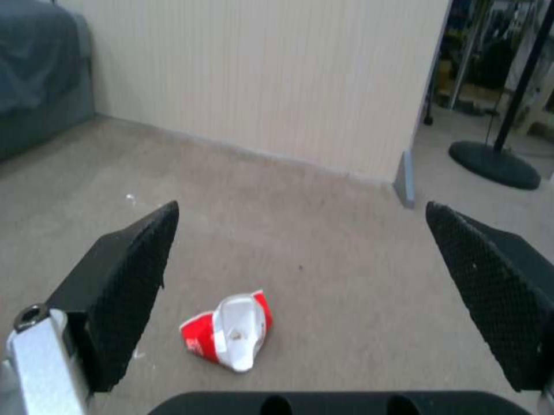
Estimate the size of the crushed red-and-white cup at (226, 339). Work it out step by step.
Real size ~ 13.7 cm
Edges: (200, 355), (271, 314)
Size in the image = sqrt((271 - 200)**2 + (355 - 314)**2) = 82 px
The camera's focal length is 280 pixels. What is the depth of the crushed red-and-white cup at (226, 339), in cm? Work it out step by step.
Depth = focal length * real size / size in the image = 280 * 13.7 / 82 = 46.8 cm
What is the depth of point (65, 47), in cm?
93.3
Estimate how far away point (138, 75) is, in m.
1.101
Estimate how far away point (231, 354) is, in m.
0.434
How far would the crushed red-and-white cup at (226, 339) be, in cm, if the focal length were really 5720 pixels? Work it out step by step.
Depth = focal length * real size / size in the image = 5720 * 13.7 / 82 = 955.7 cm
